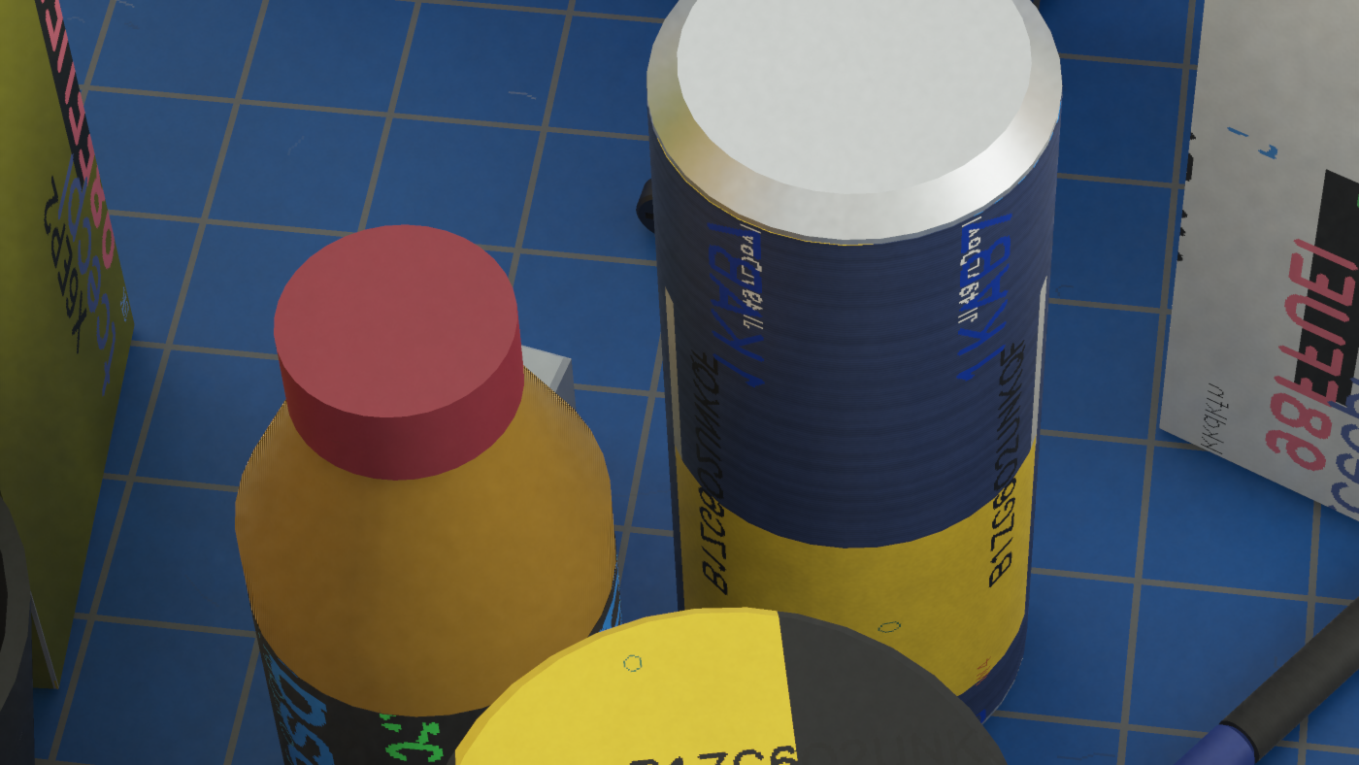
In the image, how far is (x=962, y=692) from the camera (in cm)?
58.2

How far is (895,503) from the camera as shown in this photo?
1.757ft

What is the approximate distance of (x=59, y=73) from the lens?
59.0 centimetres

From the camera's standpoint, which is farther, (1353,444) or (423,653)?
(1353,444)

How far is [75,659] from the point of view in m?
0.612

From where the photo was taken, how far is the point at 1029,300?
520mm

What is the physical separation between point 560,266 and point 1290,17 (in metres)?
0.156

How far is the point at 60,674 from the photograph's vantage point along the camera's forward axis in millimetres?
609

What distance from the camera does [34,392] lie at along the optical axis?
0.584 metres

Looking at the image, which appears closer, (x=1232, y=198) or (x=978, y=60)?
(x=978, y=60)

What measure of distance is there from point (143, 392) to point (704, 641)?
230 mm

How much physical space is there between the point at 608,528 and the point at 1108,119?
187 mm

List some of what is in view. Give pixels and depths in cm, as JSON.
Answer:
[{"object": "can", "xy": [858, 314], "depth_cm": 50.2}]

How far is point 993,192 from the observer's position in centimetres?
49.3

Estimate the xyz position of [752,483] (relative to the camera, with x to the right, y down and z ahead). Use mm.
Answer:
(10, 14, 538)

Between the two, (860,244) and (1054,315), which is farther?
(1054,315)

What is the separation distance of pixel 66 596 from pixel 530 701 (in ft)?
0.649

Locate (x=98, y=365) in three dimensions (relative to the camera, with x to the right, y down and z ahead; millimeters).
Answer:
(-92, -3, 625)
